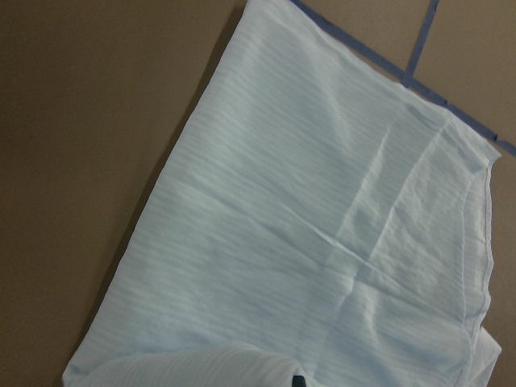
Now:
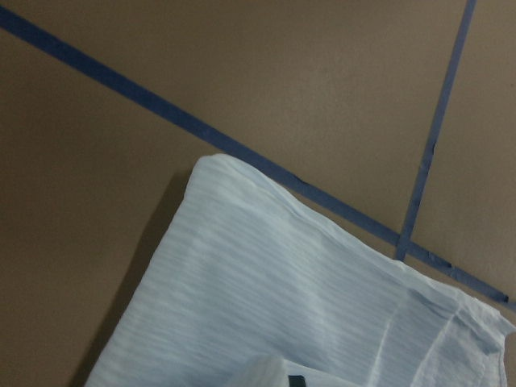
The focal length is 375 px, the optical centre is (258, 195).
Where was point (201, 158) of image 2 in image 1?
out of view
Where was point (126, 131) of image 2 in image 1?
out of view
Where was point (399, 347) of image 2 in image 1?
[397, 148]
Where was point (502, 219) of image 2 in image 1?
[494, 69]
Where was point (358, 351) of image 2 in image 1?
[364, 144]
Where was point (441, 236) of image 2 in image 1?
[437, 73]
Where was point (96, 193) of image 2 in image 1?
[185, 7]
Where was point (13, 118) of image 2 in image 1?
out of view
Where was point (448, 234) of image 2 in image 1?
[444, 73]
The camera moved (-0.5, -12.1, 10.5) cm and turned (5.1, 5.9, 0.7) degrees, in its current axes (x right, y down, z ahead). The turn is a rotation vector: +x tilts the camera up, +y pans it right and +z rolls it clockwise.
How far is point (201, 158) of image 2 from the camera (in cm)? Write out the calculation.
In image 1: out of view, so can't triangulate
Estimated depth ~ 21.3 cm
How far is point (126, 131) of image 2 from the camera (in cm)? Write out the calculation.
In image 1: out of view, so can't triangulate
Estimated depth ~ 20.3 cm
